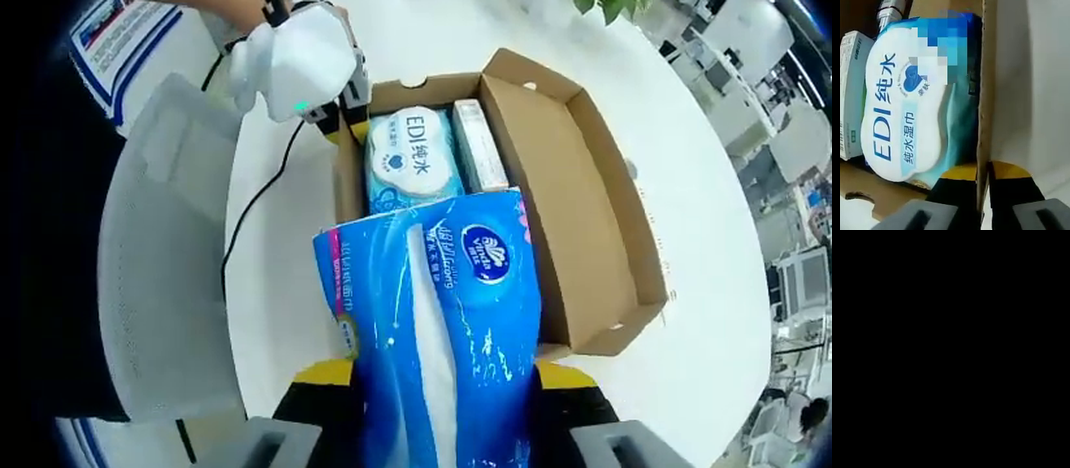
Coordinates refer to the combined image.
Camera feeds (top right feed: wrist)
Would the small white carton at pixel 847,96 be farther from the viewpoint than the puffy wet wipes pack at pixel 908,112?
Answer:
Yes.
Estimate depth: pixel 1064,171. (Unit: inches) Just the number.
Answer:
4.6
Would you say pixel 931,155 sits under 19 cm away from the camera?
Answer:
Yes.
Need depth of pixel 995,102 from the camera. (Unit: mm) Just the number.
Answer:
138
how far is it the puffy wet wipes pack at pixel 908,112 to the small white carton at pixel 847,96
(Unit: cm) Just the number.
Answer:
7.0
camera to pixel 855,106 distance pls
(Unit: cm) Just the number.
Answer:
12.7
